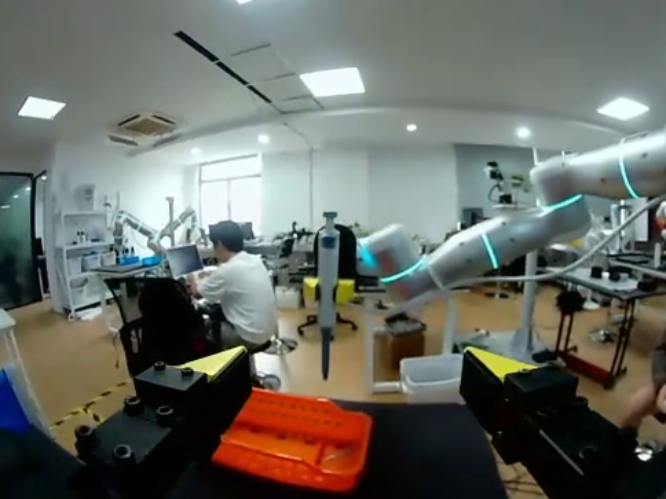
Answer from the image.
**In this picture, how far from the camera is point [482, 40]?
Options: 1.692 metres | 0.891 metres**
1.692 metres

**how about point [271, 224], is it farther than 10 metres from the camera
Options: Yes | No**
No

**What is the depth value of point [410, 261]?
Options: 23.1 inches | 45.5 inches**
23.1 inches

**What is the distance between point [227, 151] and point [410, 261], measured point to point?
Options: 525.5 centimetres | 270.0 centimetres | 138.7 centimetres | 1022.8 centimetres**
525.5 centimetres

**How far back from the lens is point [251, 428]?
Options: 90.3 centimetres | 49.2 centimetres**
49.2 centimetres

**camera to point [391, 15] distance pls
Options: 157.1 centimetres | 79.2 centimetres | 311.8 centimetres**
157.1 centimetres

